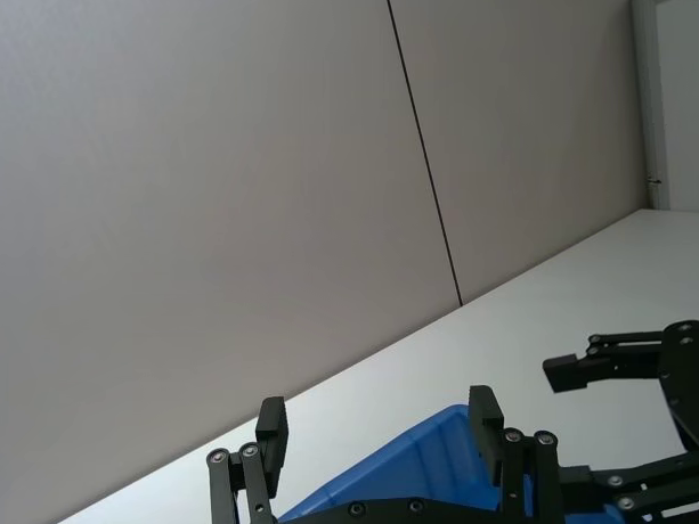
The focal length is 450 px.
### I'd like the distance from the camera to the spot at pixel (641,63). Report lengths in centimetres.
73.0 centimetres

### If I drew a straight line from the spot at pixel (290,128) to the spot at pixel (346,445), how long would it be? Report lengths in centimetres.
34.5 centimetres

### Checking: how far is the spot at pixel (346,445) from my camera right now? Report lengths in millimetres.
447 millimetres

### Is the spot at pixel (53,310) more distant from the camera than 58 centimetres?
No

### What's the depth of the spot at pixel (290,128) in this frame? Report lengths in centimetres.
50.6 centimetres

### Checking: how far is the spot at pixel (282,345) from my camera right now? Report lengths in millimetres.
541 millimetres

